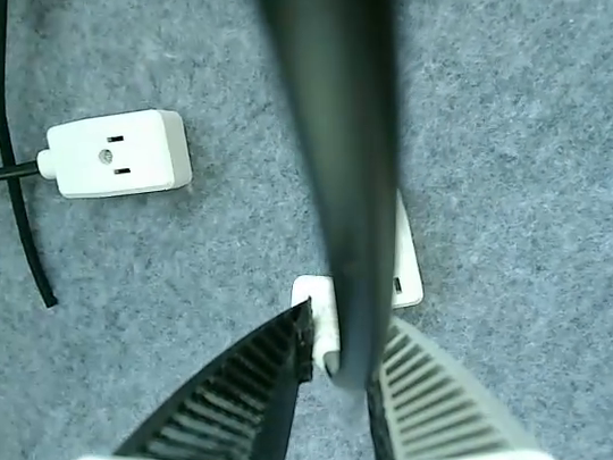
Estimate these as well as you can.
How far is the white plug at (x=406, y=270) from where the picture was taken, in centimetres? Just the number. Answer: 20.1
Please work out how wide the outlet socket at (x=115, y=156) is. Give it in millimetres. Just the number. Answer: 29
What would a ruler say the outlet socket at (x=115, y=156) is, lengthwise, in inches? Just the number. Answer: 2.2
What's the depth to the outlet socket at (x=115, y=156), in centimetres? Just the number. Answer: 18.8
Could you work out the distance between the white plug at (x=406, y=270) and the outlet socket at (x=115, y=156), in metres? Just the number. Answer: 0.117
